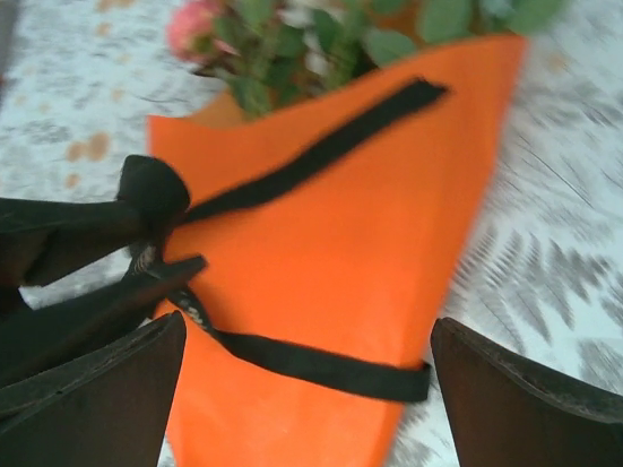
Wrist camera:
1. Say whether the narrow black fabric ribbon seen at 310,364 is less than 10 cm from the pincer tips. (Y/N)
N
